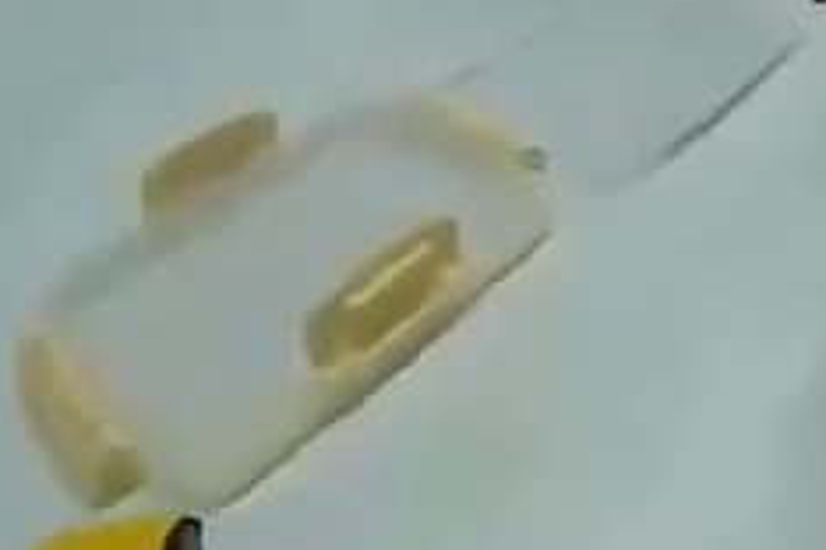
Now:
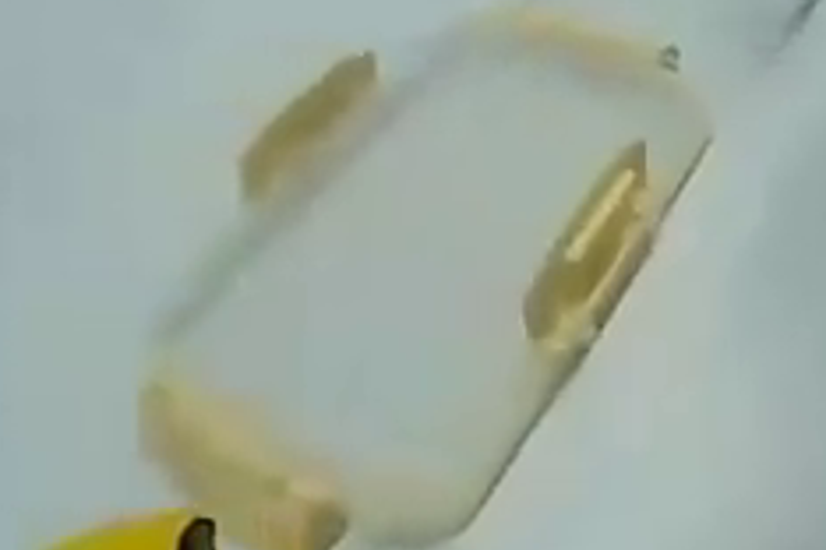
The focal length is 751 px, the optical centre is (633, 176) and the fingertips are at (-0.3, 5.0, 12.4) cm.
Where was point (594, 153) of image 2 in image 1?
[401, 221]
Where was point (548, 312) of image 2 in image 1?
[330, 347]
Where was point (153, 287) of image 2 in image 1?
[50, 267]
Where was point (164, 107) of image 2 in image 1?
[113, 127]
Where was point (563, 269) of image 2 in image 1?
[342, 313]
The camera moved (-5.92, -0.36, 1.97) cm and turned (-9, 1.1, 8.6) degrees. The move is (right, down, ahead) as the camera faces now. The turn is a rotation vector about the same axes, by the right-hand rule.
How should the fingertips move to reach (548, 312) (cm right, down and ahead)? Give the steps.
In image 1: (330, 347)
Lens distortion: too large to triangulate
Depth by eye ≈ 17.0 cm
Right of the camera = (x − centre x) × depth / focal length = (548 − 633) × 17.0 / 751 = -1.9 cm
Down from the camera = (y − centre y) × depth / focal length = (312 − 176) × 17.0 / 751 = 3.1 cm
From the fingertips = (right, down, depth) − fingertips = (-1.9, 3.1, 17.0) − (-0.3, 5.0, 12.4) = (-1.6, -1.9, 4.6) cm
Between the fingers? no
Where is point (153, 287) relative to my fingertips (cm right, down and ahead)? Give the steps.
In image 1: (50, 267)
Lens distortion: too large to triangulate
Depth by eye ≈ 19.4 cm
Right of the camera ≈ -14.7 cm
Down from the camera ≈ 3.4 cm
From the fingertips = (right, down, depth) − fingertips = (-14.7, 3.4, 19.4) − (-0.3, 5.0, 12.4) = (-14.4, -1.6, 7.0) cm
Between the fingers? no
